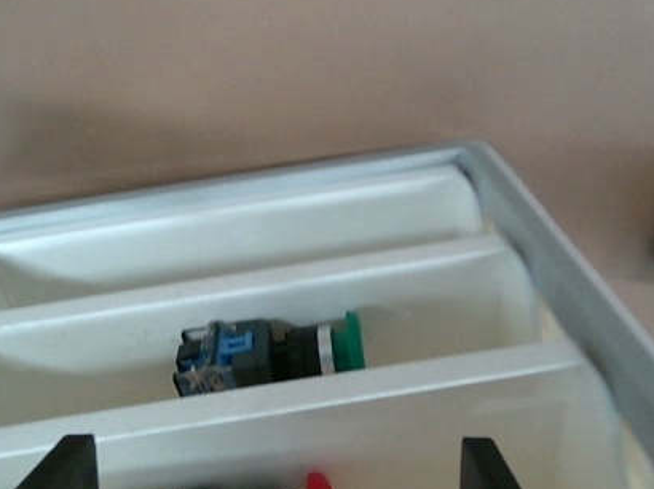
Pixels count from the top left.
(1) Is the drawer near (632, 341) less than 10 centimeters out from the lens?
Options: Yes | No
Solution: No
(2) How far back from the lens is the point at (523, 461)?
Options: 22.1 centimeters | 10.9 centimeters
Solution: 22.1 centimeters
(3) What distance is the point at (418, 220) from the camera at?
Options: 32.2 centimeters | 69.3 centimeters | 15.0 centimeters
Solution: 32.2 centimeters
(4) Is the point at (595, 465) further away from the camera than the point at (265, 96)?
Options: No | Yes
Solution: No
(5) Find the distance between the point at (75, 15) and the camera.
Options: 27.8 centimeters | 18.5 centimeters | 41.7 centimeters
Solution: 27.8 centimeters
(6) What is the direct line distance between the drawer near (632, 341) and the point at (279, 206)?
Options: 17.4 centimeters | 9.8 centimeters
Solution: 17.4 centimeters
